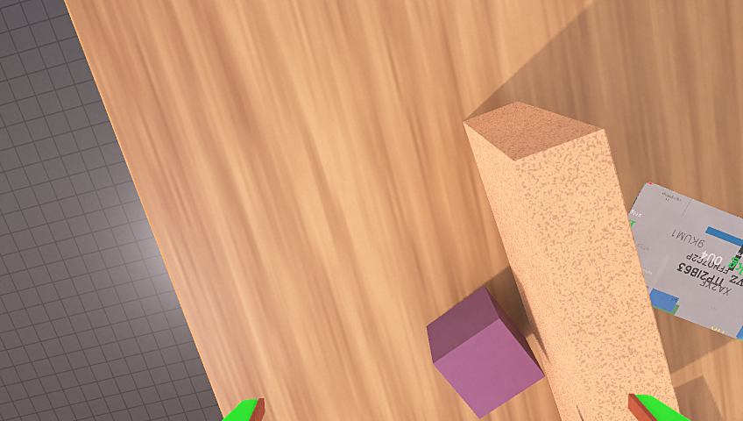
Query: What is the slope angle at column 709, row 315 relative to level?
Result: 0 deg
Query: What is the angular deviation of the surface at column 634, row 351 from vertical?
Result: 90 deg
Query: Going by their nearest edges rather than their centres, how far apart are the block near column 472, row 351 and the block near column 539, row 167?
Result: 0.4 centimeters
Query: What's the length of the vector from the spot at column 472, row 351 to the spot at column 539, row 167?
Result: 11.1 centimeters
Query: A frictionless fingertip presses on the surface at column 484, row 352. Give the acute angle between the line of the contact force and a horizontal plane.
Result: 90 deg
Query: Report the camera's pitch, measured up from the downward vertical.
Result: 15 deg
